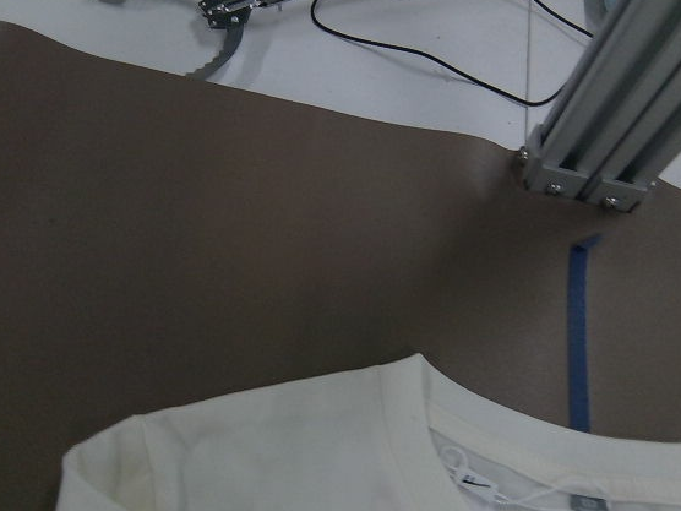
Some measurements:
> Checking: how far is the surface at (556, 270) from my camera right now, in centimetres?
31.4 cm.
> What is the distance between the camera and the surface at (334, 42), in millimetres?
531 mm.
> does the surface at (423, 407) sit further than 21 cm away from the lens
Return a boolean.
True
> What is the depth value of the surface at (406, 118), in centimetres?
49.6 cm.
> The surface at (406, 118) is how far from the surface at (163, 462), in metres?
0.353 m.
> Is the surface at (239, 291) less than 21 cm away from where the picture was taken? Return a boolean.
False
